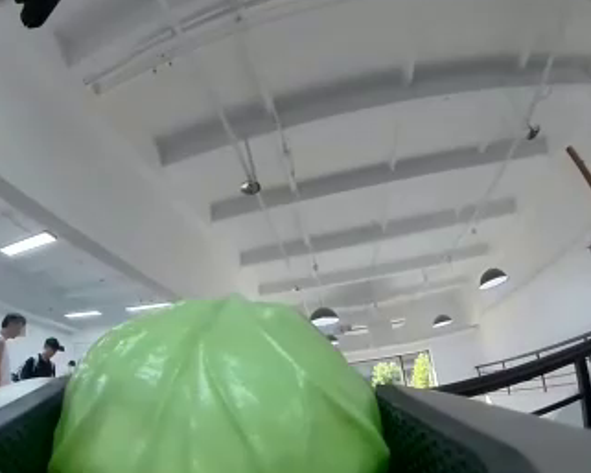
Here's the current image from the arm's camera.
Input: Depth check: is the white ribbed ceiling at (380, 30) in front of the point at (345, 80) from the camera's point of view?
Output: yes
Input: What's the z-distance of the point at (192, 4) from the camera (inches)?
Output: 62 in
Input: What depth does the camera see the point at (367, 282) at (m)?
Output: 7.06 m
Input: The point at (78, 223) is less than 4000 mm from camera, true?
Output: yes
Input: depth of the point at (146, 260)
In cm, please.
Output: 250 cm
